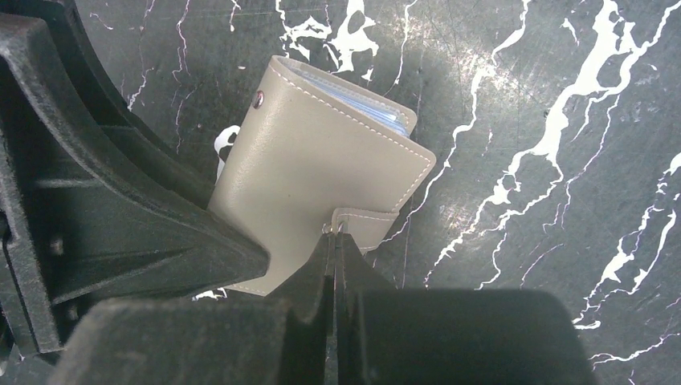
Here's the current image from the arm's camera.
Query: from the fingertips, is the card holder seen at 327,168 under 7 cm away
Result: Yes
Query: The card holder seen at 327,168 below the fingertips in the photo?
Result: No
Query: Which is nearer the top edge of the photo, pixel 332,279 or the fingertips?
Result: The fingertips
